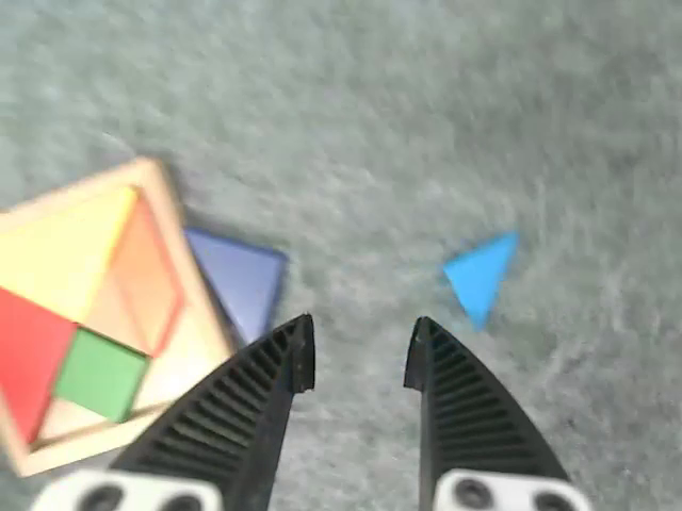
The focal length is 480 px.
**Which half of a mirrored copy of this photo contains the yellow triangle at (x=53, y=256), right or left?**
Right.

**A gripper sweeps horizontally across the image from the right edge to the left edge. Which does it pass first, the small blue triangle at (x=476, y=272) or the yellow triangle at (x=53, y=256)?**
The small blue triangle.

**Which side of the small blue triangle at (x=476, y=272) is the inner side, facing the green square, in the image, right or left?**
Left.

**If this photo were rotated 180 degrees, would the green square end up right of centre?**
Yes.

